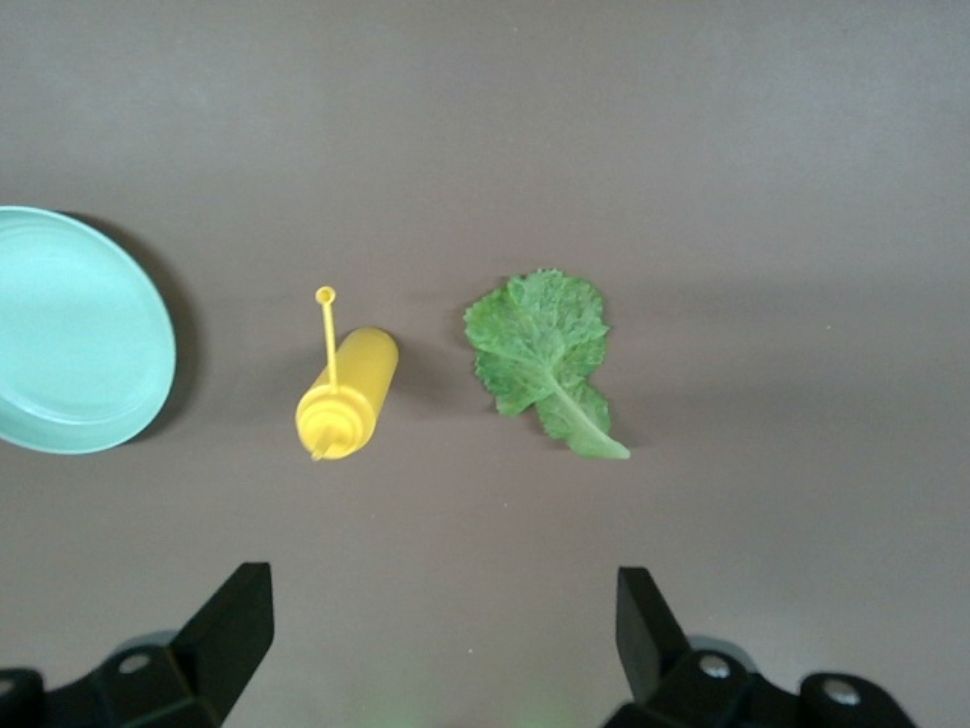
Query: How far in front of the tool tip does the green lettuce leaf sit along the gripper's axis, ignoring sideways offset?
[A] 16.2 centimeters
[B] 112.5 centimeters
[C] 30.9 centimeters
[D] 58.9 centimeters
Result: C
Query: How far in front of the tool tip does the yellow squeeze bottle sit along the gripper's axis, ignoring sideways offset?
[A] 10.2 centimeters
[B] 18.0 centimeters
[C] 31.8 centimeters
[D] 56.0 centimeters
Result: B
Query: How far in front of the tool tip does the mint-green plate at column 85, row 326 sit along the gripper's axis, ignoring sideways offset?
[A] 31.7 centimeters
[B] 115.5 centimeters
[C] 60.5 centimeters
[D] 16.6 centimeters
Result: A
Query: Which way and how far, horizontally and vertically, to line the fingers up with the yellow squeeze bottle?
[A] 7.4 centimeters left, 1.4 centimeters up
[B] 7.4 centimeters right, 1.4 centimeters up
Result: A
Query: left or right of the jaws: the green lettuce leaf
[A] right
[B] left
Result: A
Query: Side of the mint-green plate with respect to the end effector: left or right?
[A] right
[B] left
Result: B
